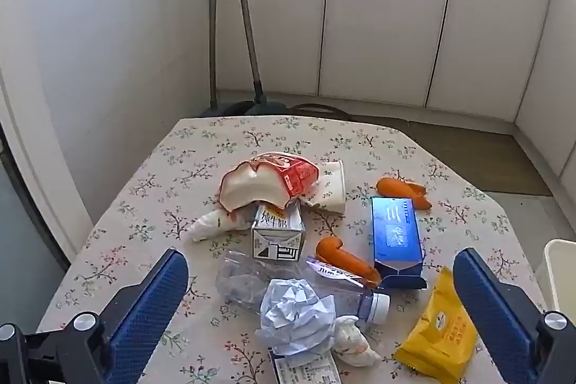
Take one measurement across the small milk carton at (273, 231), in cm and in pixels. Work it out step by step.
True size ≈ 5.2 cm
Edges: (251, 231), (304, 231)
Apparent size = 304 - 251 = 53 px
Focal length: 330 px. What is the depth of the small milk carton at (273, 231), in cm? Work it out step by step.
Distance = focal length × true size / apparent size = 330 × 5.2 / 53 = 32.4 cm
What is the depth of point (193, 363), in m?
0.260
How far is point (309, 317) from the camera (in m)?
0.240
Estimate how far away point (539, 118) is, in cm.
99.6
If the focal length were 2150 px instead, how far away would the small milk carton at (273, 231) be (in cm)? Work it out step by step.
Distance = focal length × true size / apparent size = 2150 × 5.2 / 53 = 210.9 cm
